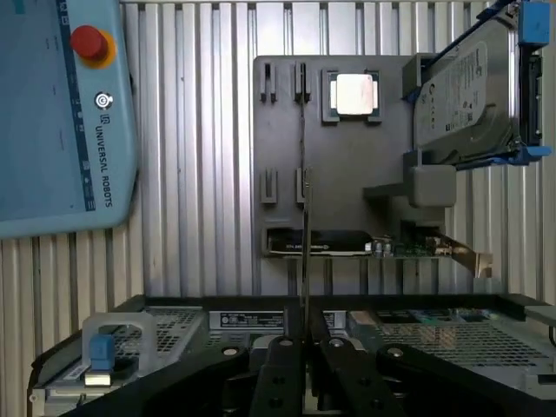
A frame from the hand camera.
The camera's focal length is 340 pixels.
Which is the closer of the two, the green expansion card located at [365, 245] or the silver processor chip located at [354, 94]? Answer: The green expansion card is closer.
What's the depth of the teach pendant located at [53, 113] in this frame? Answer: It's about 336 mm away.
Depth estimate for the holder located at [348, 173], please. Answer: I'd estimate 368 mm.
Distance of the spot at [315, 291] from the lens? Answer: Estimated at 375 mm.
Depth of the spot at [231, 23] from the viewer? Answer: I'd estimate 373 mm.
